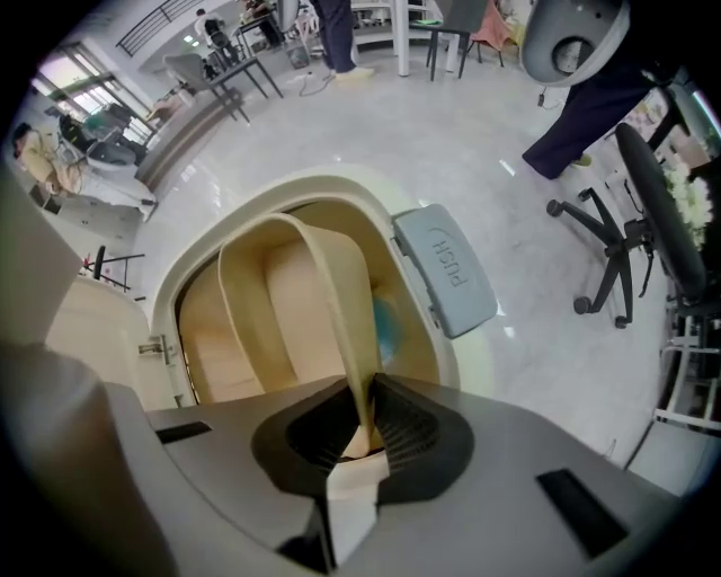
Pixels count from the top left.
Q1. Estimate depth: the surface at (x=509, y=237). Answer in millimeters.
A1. About 433 mm.

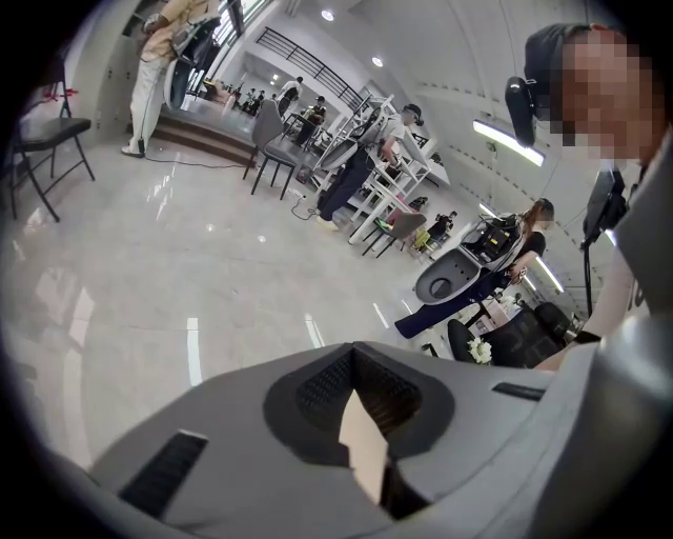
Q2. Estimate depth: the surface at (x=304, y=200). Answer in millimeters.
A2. About 1892 mm.

